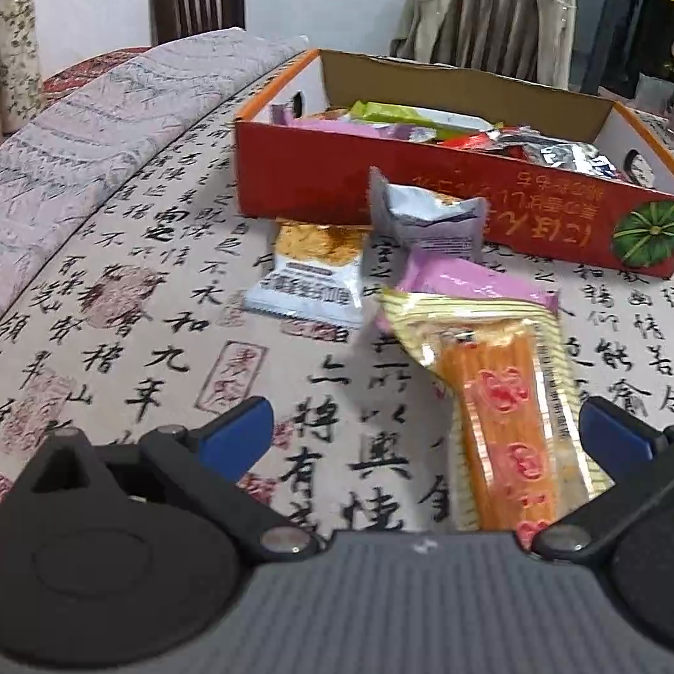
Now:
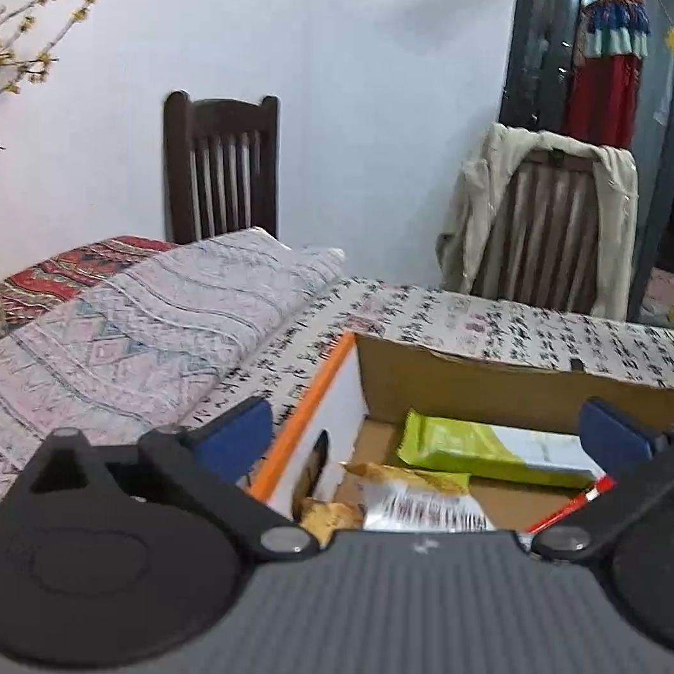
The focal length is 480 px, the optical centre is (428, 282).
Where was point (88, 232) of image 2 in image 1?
[92, 47]
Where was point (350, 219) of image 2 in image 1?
[310, 35]
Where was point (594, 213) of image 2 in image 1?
[534, 21]
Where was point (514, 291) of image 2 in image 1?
hidden
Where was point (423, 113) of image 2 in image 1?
out of view
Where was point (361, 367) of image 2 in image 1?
[325, 72]
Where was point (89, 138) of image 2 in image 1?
out of view
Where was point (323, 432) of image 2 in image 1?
[301, 93]
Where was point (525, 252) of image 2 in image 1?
[470, 52]
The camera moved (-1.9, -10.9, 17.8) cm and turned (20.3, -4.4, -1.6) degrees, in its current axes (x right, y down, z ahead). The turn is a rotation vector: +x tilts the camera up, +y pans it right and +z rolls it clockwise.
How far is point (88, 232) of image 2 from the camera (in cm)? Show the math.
Match in image 1: (92, 47)
Lens distortion: too large to triangulate
Estimated depth: about 59.0 cm
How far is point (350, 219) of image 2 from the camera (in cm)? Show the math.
Match in image 1: (310, 35)
Lens distortion: too large to triangulate
Estimated depth: about 185.7 cm
